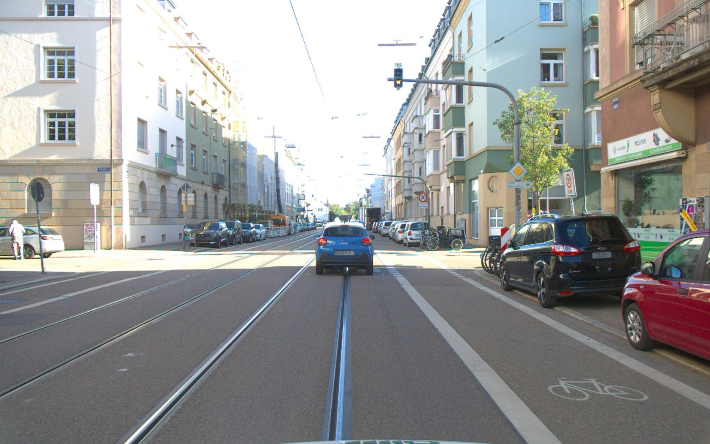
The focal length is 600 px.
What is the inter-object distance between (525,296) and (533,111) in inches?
738

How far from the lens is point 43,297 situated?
1306 centimetres

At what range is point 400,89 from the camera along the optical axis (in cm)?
1795

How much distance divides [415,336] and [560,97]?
28.2 m

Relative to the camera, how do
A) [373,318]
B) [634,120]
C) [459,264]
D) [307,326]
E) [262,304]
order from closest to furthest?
1. [307,326]
2. [373,318]
3. [262,304]
4. [634,120]
5. [459,264]

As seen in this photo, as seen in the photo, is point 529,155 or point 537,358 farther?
point 529,155

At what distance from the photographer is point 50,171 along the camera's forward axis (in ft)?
107

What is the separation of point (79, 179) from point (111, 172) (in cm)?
177

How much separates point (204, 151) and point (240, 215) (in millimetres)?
11198

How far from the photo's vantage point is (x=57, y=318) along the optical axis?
33.0 feet

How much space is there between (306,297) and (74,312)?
4.32 metres

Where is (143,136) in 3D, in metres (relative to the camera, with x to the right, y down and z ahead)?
(-13.27, -4.79, 36.50)

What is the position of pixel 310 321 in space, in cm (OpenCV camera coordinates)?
(-78, 152, 924)

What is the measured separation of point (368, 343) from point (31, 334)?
4904 mm

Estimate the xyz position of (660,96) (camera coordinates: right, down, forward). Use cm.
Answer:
(640, -247, 1277)

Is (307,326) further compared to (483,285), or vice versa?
(483,285)

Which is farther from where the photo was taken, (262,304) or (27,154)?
(27,154)

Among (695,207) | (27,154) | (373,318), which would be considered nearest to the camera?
(373,318)

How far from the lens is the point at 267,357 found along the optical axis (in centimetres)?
685

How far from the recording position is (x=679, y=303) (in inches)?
258

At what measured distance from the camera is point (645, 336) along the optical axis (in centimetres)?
752

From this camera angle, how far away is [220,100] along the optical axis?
57184 millimetres

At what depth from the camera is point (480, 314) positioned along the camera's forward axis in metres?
10.2
